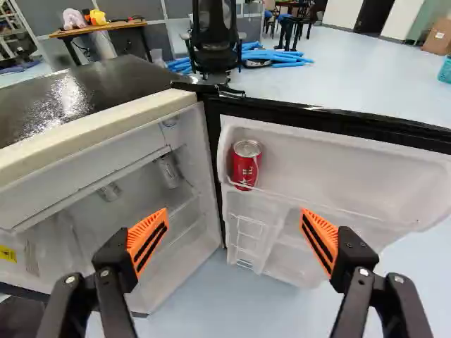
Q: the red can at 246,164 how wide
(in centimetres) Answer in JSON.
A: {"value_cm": 5.0}
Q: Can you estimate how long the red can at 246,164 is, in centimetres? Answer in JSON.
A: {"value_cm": 10.6}
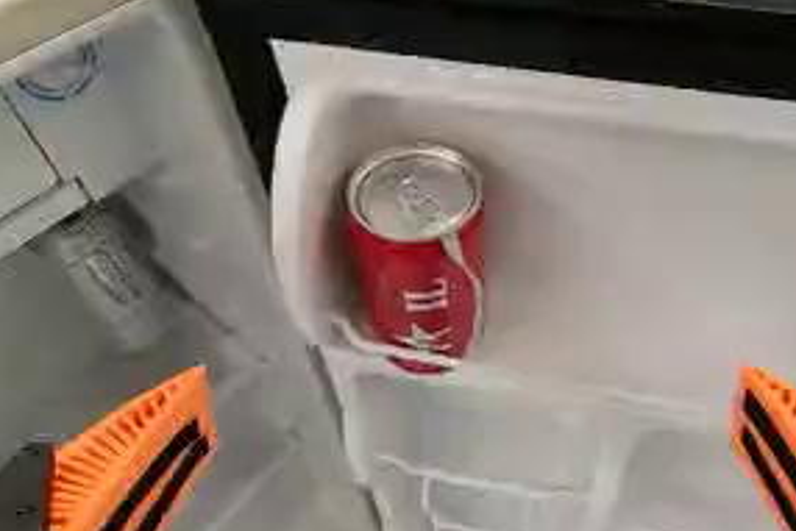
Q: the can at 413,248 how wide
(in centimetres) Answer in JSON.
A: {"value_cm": 5.4}
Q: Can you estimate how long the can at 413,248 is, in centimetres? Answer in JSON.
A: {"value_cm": 10.1}
